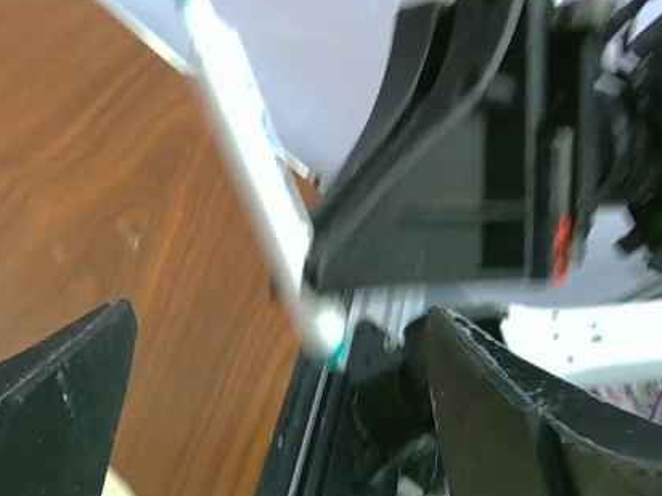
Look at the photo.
* **the surface at column 304, row 170 to the surface at column 301, row 151 dist (meters):** 0.04
* **the surface at column 503, row 416–the surface at column 421, row 113 distance (meters):** 0.12
* **distance camera to the surface at column 304, row 170 (meters):** 0.72
* **farther from viewpoint the surface at column 301, row 151 vs the surface at column 421, row 113:** surface at column 301, row 151
